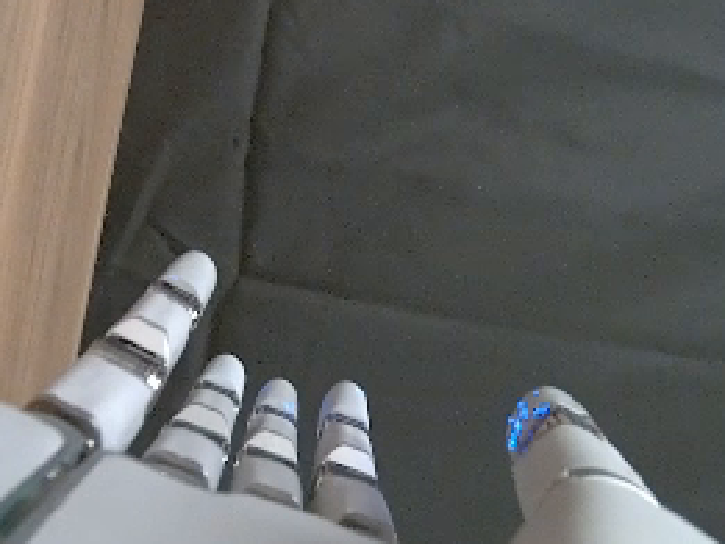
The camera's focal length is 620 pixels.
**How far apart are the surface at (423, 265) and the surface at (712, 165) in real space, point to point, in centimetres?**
23.9cm

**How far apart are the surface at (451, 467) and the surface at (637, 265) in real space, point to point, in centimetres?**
21.8cm

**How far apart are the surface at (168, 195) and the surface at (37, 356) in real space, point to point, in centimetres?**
15.2cm

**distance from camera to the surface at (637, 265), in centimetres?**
53.2cm

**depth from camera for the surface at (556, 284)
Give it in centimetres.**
52.3cm

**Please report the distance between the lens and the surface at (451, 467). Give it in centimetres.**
53.6cm

